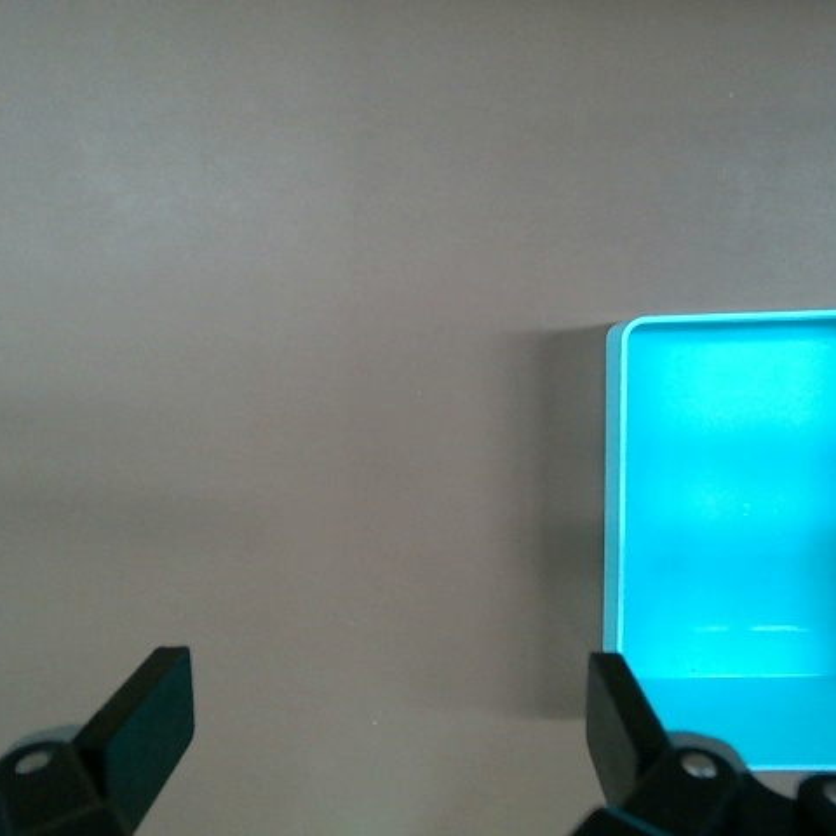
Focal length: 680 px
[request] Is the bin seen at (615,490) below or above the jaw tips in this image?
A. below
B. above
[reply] B. above
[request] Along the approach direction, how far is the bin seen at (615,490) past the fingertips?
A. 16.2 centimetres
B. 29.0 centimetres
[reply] B. 29.0 centimetres
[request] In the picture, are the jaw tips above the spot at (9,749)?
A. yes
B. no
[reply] A. yes
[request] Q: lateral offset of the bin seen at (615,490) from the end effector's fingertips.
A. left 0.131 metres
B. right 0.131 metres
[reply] B. right 0.131 metres
